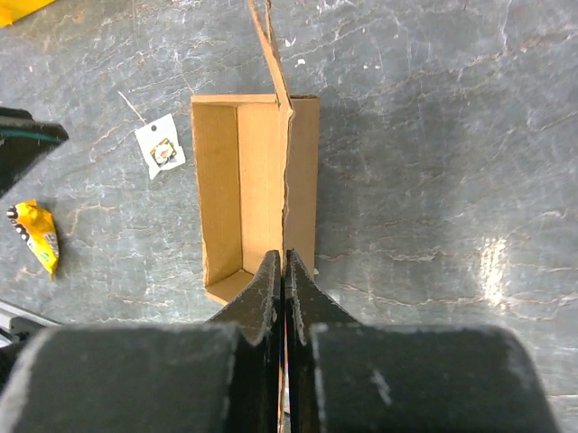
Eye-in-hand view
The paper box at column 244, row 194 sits 33.5 cm from the camera.
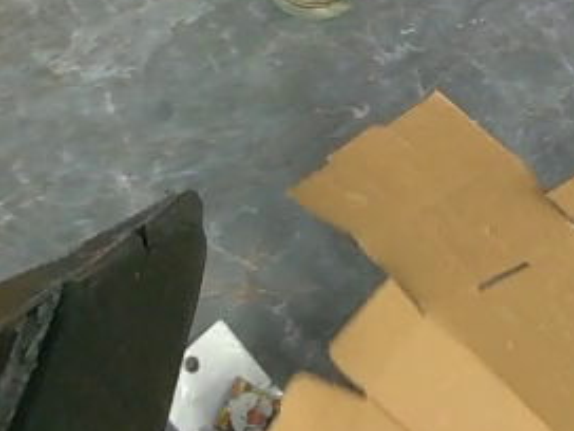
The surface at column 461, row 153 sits 33.5 cm from the camera.
